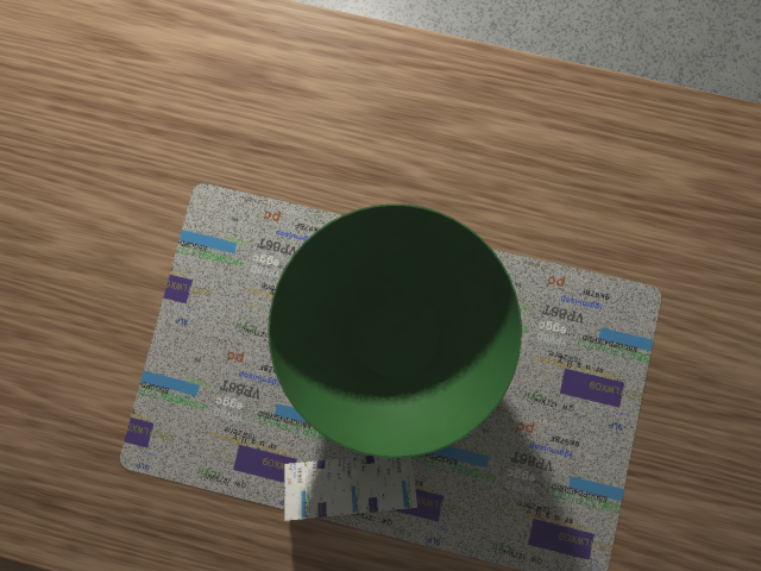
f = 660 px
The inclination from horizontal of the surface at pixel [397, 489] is 28°.
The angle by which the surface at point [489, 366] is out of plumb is 29°.
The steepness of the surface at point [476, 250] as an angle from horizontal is 72°.
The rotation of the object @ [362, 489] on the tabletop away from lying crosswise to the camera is 6°.
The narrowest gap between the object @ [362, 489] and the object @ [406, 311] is 0.065 m.
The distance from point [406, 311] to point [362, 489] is 0.205 m.
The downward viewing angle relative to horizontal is 83°.
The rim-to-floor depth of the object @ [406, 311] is 0.117 m.
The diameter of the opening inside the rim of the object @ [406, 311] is 0.245 m.
